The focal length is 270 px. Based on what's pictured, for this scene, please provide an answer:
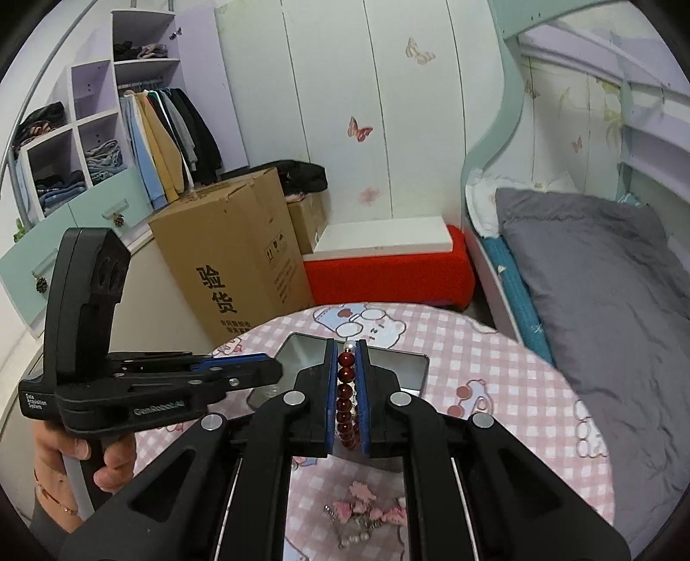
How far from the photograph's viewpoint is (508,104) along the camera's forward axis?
2.854 feet

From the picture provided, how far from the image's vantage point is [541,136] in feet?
3.010

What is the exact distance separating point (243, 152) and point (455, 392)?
1.419 m

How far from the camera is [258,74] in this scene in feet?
3.263

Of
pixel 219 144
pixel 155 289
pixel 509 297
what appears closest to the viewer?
pixel 509 297

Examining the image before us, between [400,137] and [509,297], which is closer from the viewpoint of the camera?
[509,297]

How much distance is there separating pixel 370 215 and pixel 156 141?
1127 mm

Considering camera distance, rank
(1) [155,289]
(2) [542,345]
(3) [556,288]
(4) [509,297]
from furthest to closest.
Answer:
(1) [155,289] → (4) [509,297] → (3) [556,288] → (2) [542,345]

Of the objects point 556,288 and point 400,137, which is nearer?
point 556,288

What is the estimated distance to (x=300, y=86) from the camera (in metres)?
1.029

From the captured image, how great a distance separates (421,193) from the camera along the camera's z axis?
127.1 cm

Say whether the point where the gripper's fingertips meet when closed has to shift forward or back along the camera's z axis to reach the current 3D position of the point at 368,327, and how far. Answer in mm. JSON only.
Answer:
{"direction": "forward", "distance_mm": 212}

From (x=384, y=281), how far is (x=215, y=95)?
4.225 feet

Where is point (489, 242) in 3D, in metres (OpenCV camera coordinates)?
(0.591, -0.157, 0.959)

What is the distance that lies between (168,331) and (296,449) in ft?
3.604

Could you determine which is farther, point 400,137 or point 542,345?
point 400,137

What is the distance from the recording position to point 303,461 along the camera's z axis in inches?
8.41

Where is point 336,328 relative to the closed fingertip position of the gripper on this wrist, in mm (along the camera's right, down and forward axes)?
(-11, 26, 225)

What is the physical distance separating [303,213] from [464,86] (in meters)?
0.977

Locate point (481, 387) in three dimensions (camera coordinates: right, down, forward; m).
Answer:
(0.147, 0.113, 0.243)

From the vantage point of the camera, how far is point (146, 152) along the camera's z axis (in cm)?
77.1

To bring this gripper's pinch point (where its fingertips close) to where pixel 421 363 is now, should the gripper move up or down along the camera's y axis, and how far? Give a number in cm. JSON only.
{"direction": "down", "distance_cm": 3.3}

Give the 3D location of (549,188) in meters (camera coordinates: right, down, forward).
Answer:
(1.072, -0.483, 1.024)

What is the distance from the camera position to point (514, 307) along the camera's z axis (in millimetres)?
687

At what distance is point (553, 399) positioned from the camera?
200 mm

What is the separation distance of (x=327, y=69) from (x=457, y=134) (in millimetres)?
692

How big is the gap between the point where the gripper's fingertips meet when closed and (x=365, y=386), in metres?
0.044
